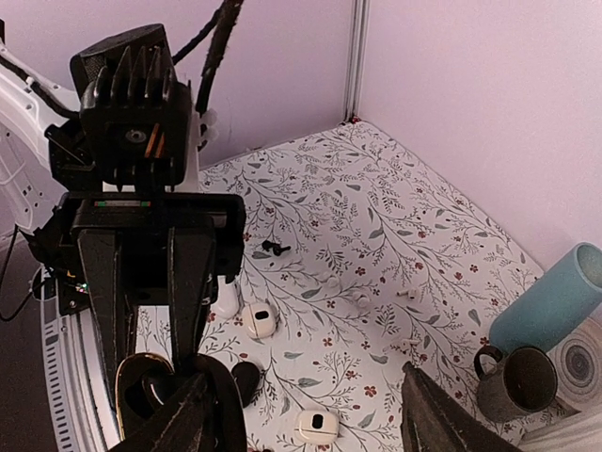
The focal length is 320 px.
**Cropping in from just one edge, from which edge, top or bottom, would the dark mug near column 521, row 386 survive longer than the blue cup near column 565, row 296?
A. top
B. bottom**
A

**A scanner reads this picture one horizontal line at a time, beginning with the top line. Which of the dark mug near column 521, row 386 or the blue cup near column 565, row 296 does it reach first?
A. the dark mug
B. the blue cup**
B

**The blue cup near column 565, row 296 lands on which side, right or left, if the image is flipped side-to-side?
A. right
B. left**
B

